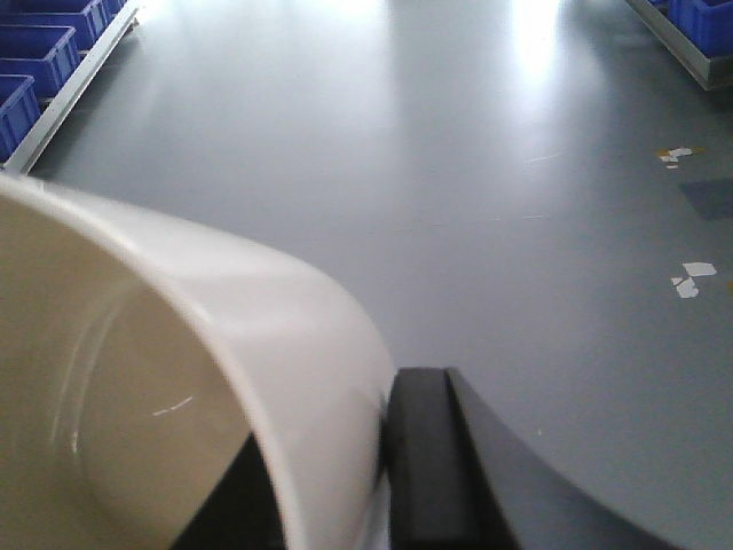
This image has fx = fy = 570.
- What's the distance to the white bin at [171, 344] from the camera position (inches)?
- around 6.4 inches
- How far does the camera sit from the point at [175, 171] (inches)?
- around 83.5 inches
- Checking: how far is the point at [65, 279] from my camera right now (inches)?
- around 5.7 inches
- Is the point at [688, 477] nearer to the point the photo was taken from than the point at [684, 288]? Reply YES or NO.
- YES
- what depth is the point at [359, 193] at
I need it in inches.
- around 71.6 inches
